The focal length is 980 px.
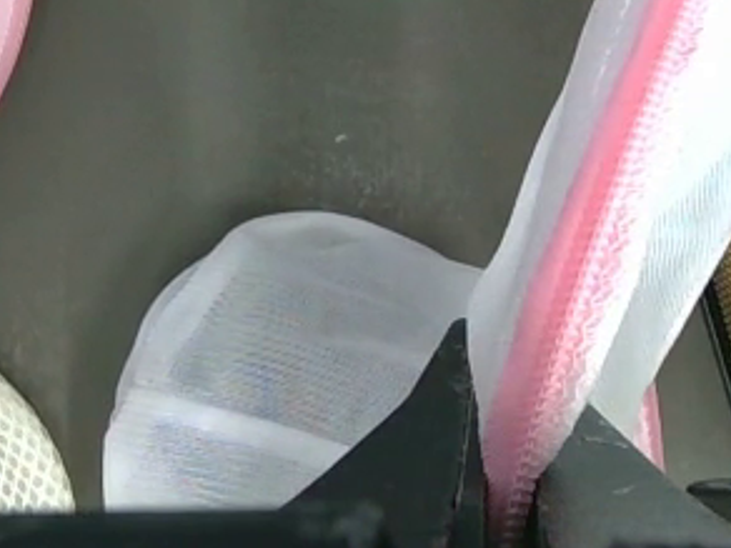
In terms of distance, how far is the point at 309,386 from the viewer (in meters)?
0.293

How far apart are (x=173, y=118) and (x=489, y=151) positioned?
0.127 metres

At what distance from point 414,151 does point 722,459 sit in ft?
0.760

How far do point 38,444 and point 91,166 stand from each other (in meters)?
0.089

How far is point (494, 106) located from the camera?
39.3cm

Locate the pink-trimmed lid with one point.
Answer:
(684,118)

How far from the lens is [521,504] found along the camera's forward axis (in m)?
0.087

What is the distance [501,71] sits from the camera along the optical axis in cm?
39.3

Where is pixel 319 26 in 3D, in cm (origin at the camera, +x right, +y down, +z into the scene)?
(-1.6, -9.0, 35.7)

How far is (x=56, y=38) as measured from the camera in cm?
32.1

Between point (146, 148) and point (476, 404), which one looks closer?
point (476, 404)

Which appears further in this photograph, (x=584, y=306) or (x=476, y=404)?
(x=476, y=404)

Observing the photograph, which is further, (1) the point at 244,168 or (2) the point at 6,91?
(1) the point at 244,168

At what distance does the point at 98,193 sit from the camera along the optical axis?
1.092ft

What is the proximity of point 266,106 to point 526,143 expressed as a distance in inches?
4.48

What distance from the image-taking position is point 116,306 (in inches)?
13.39

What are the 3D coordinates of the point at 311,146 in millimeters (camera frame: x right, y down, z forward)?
(-19, -47, 362)

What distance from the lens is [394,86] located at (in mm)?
373
